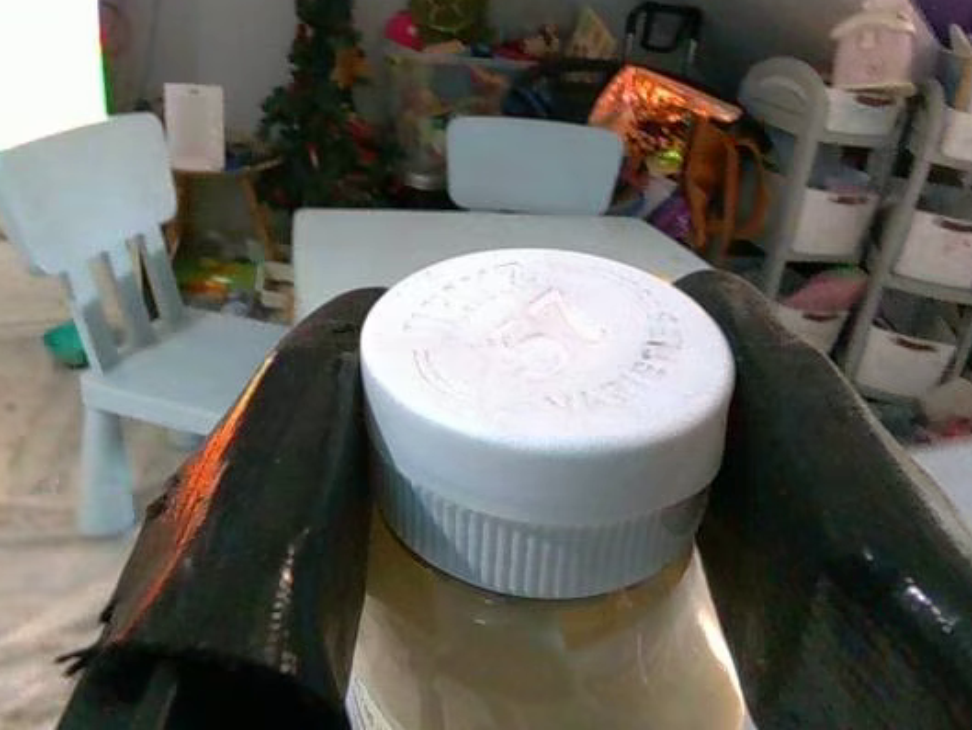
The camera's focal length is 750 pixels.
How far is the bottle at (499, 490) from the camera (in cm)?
6.9
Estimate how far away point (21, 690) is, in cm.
94.5
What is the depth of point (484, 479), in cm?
6.3
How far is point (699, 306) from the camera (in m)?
0.081
